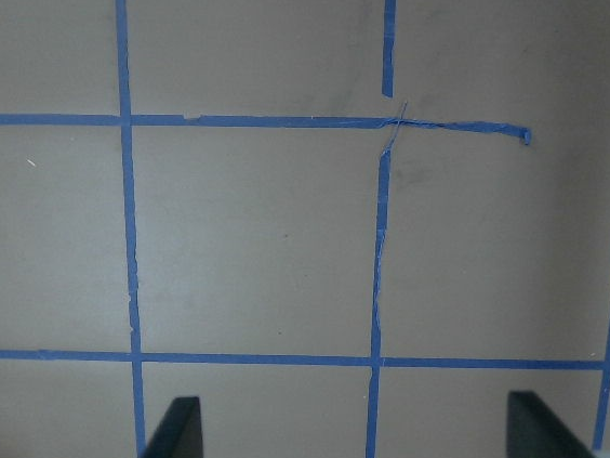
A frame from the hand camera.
pixel <155, 78> camera range: 0.461m.
depth reading for pixel <554, 257>: 0.485m.
Euclidean pixel <554, 257>–pixel <466, 206>: 0.101m.
sensor-to-pixel <412, 151> distance: 0.468m.
